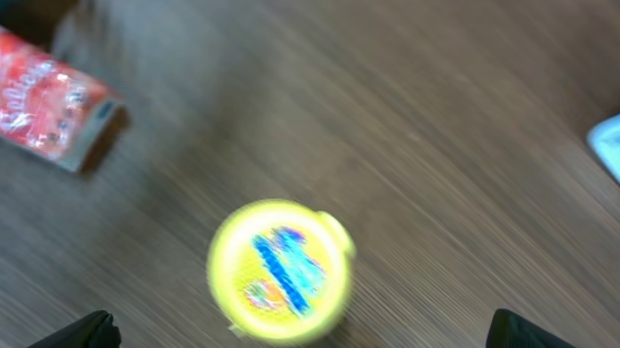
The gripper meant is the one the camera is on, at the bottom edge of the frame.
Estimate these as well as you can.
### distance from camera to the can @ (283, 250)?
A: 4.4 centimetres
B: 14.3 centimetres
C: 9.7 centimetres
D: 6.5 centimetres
B

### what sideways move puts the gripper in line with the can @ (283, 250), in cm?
left 0.7 centimetres

